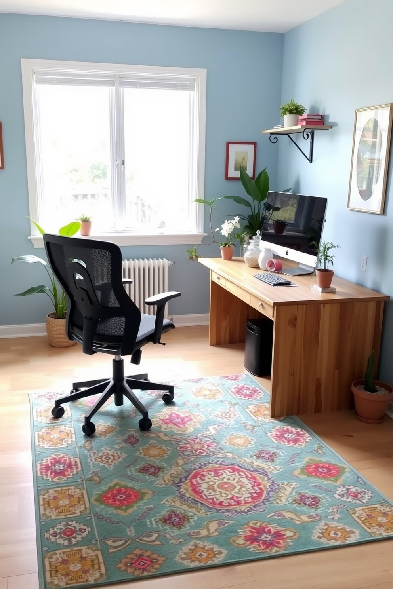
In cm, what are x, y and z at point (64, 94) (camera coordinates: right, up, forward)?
(-99, 151, 405)

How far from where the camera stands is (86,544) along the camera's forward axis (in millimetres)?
1963

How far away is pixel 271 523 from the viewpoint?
6.87 ft

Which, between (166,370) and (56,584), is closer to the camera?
(56,584)

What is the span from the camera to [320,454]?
2613mm

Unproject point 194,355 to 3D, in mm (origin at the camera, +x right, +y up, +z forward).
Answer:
(-13, -448, 3930)

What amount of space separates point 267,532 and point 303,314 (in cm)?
120

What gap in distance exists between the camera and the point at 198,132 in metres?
4.30

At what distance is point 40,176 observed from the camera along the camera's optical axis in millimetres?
4113

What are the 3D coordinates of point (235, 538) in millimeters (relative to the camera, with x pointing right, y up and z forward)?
(148, -914, 2008)

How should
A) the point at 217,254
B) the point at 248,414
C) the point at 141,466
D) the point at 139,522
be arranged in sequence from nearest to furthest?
1. the point at 139,522
2. the point at 141,466
3. the point at 248,414
4. the point at 217,254

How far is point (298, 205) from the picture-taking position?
11.1 feet

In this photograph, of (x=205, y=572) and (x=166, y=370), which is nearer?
(x=205, y=572)

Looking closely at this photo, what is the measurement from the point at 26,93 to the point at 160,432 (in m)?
2.67

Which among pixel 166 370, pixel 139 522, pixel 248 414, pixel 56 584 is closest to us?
pixel 56 584

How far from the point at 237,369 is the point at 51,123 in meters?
2.32

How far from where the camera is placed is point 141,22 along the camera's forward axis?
3979mm

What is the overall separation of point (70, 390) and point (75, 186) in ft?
5.70

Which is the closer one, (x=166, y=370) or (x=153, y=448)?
(x=153, y=448)

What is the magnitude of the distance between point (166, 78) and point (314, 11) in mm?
1191

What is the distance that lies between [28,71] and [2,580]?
3349mm

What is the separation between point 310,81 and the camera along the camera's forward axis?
12.7 ft

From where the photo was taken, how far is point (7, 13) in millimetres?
3758
